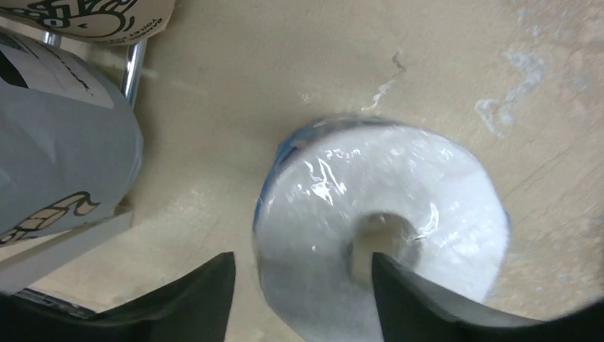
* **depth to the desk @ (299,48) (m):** 0.235
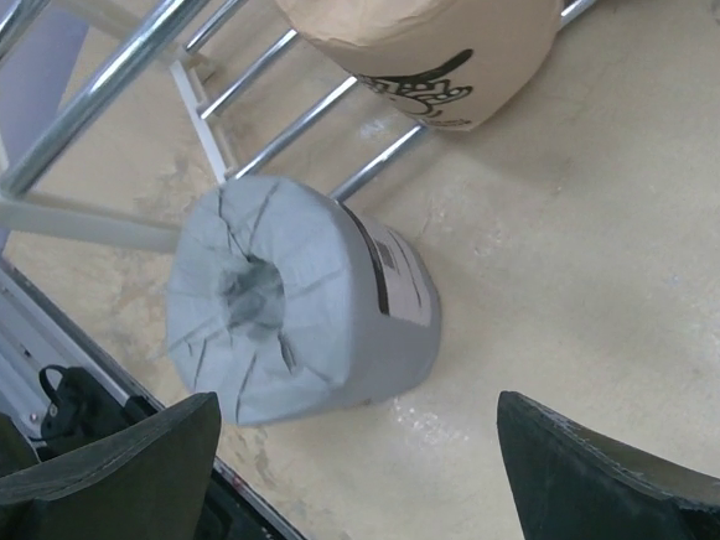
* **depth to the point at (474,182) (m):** 0.308
